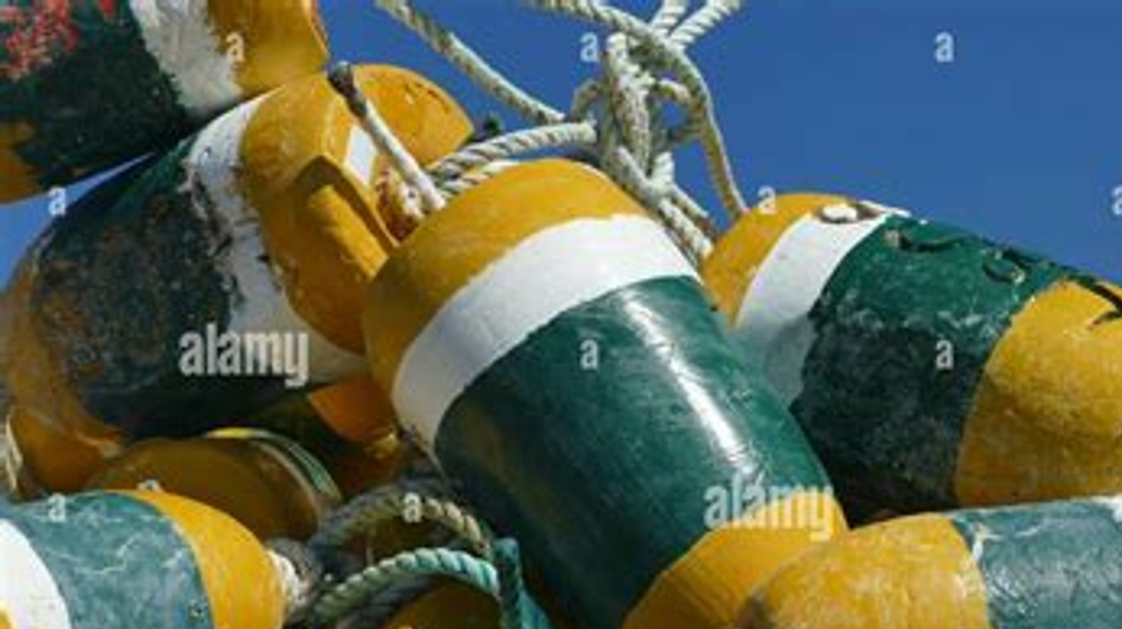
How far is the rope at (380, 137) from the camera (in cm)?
389.6
